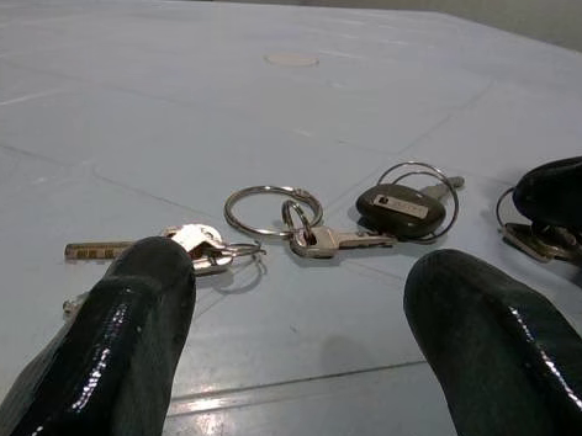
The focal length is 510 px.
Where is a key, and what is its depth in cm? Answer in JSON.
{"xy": [324, 243], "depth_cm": 19.6}
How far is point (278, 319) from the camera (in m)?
0.165
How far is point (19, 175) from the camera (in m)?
0.241
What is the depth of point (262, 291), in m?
0.177
